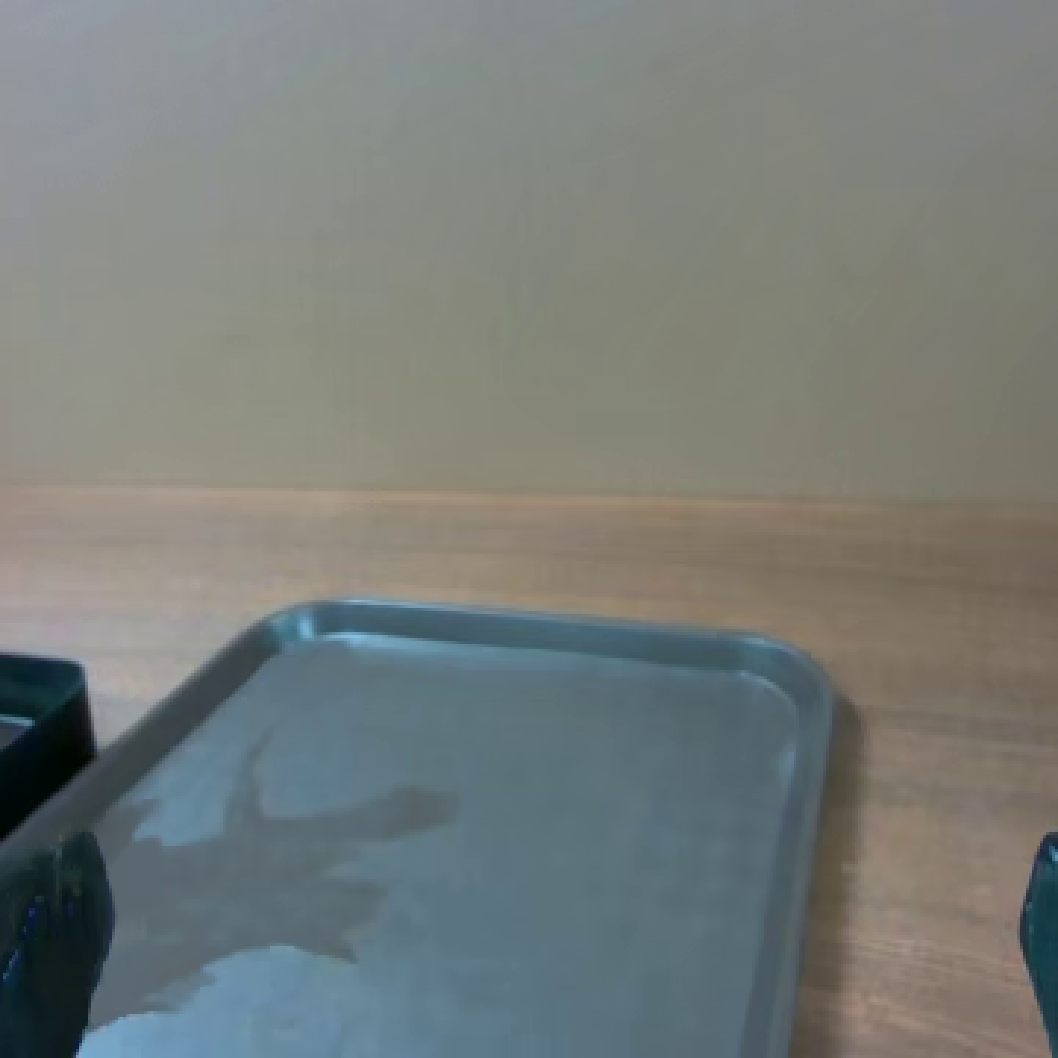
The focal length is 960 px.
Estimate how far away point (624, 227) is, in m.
0.575
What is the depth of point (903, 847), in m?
0.341
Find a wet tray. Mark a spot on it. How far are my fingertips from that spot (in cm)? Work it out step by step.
Where the fingertips would meet: pixel (565, 875), depth ≈ 9.5 cm
Wet tray: pixel (515, 794), depth ≈ 38.3 cm
Ahead = object depth - fingertip depth = 38.3 - 9.5 = 28.8 cm
Right of the fingertips ≈ -2.1 cm
Down from the fingertips ≈ 7.3 cm
Straight-line distance = √(ahead² + right² + down²) = √(28.8² + (-2.1)² + 7.3²) = 29.8 cm
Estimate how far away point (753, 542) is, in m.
0.570
